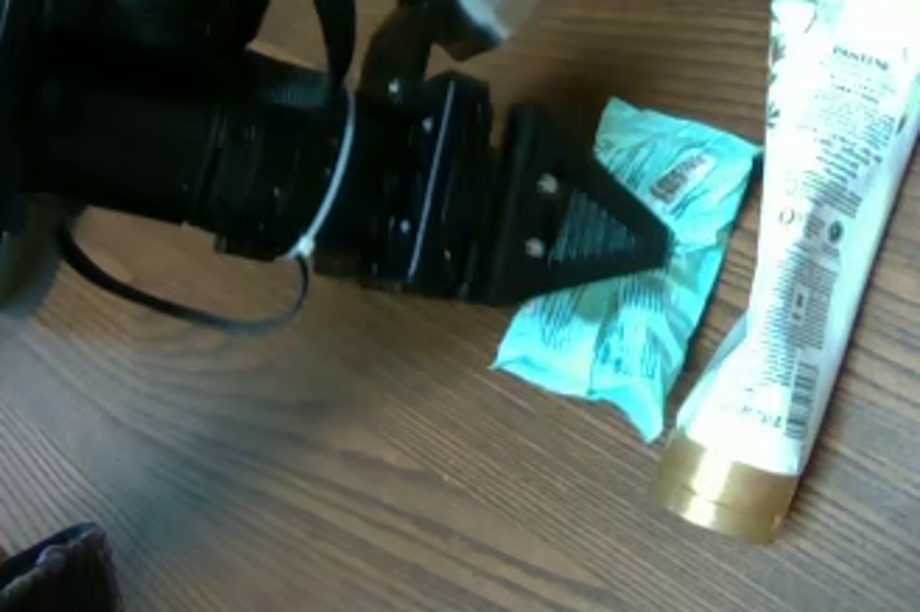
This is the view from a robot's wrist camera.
To drag the white tube across to the teal packet, does it go up or down in the image?
Answer: down
What horizontal direction, left or right, takes the teal packet to the white tube in this picture?
Answer: right
